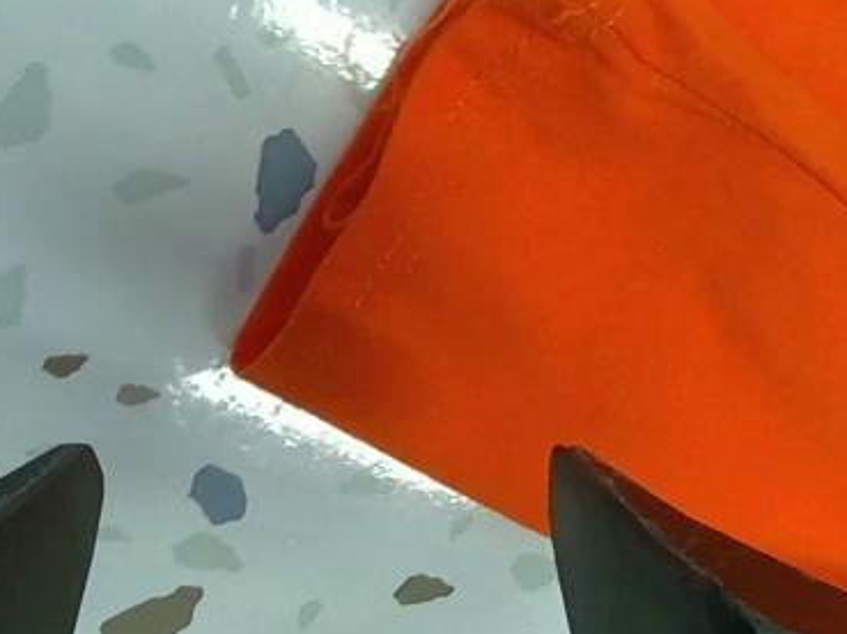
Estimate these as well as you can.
- I'm aiming for the orange cloth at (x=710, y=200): left or right from here? Reply in plain English.
- Right, as far as I can tell.
- What is the distance between the camera and the orange cloth? Give it in inches. Reply in plain English.
- It's 8.3 inches away.
